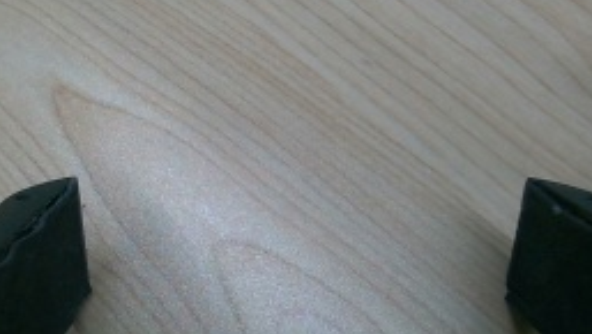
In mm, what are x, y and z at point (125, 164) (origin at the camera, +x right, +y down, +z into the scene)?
(-38, 0, 109)

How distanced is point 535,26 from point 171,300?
116 millimetres

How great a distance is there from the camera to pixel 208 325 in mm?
94

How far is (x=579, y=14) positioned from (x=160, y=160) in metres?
0.118

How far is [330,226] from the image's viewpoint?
0.106 meters

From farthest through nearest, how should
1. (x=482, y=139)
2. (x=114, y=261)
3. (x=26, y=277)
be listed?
1. (x=482, y=139)
2. (x=114, y=261)
3. (x=26, y=277)

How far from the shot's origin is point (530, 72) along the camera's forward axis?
0.426 feet

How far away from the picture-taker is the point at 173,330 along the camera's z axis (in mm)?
93

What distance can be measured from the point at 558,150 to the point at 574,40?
0.119 ft

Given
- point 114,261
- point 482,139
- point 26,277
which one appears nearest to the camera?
point 26,277

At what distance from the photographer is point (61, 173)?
107 millimetres

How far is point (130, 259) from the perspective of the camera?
9.9 centimetres

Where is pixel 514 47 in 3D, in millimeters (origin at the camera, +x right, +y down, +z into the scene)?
(56, -31, 134)

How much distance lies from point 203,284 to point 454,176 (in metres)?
0.060

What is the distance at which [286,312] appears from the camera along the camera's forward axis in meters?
0.097

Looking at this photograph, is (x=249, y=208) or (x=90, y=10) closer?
(x=249, y=208)

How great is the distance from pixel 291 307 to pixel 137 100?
0.200 ft

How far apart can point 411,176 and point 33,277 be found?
7.9 cm

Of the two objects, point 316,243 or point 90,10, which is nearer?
point 316,243

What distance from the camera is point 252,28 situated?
0.131 metres

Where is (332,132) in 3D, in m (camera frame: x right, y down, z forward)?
(0.008, -0.008, 0.117)

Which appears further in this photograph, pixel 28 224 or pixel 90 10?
pixel 90 10

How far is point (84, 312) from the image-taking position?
0.094 m
